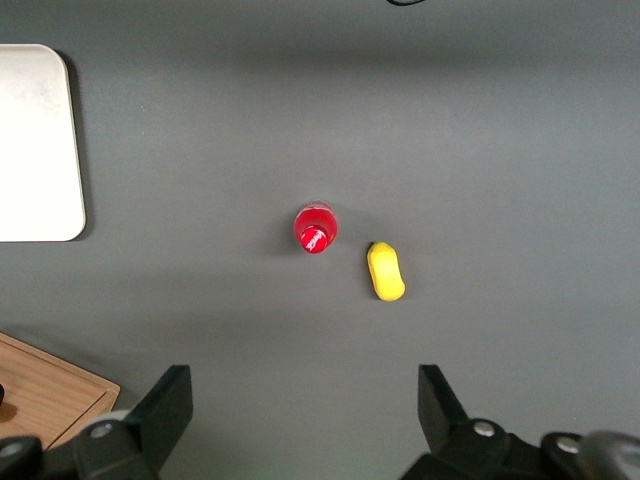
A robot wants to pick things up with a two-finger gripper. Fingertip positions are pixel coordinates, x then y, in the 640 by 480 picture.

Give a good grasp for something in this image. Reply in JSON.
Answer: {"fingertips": [[281, 234], [349, 234]]}

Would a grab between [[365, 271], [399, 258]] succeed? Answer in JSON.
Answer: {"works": true}

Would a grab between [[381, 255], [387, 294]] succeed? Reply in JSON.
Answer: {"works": false, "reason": "too_narrow"}

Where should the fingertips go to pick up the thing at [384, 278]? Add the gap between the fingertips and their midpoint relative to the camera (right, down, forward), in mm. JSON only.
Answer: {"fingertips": [[363, 274], [403, 264]], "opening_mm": 60, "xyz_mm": [86, 43, 565]}

